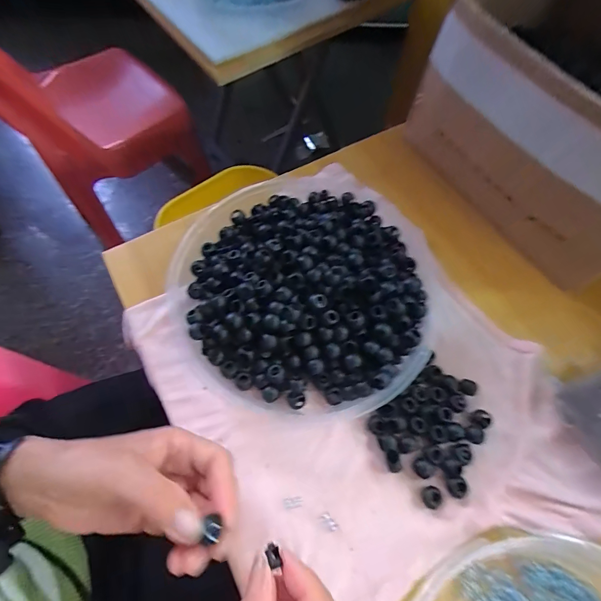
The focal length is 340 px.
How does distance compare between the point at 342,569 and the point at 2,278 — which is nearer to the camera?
the point at 342,569

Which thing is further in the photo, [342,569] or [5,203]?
[5,203]

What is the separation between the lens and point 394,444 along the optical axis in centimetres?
26.8

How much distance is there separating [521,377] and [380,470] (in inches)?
5.90

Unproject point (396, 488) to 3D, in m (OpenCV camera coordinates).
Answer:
(0.074, 0.145, 0.265)

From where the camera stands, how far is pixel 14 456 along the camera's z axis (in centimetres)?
23.0

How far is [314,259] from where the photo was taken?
0.308 meters

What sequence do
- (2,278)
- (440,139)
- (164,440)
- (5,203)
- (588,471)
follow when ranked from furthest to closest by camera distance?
(5,203) → (2,278) → (440,139) → (588,471) → (164,440)

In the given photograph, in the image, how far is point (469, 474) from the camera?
26.6 centimetres

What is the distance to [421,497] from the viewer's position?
0.859ft

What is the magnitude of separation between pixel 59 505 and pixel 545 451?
0.353 m

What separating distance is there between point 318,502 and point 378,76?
4.765 ft

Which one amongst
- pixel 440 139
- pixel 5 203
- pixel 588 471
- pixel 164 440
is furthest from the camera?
pixel 5 203

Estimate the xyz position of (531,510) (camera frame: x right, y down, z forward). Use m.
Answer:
(0.172, 0.156, 0.255)

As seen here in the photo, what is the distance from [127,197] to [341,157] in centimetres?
86.9

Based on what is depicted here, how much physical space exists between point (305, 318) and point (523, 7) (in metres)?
0.426

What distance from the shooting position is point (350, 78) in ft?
3.973

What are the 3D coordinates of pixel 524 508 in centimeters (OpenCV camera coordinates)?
(16.7, 15.5, 25.6)

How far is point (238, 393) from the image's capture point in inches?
11.54

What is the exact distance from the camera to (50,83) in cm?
78.0

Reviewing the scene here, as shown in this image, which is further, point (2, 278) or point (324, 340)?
point (2, 278)

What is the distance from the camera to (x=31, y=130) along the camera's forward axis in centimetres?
62.3

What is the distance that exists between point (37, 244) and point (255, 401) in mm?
988
